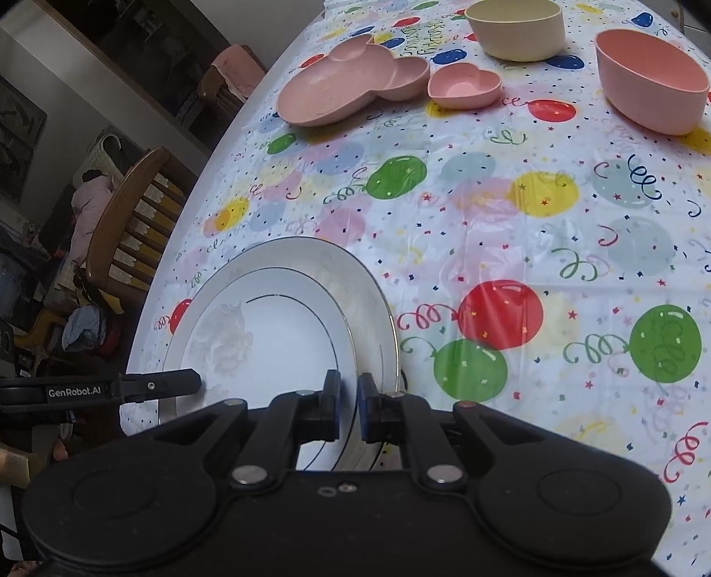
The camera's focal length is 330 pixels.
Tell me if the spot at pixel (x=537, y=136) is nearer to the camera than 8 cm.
no
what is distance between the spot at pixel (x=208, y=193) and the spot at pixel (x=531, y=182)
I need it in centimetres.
39.1
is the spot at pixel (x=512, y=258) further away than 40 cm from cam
no
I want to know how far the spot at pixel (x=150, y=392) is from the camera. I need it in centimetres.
16.6
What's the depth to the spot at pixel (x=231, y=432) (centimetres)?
7.6
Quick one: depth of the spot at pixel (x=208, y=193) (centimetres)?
40.8
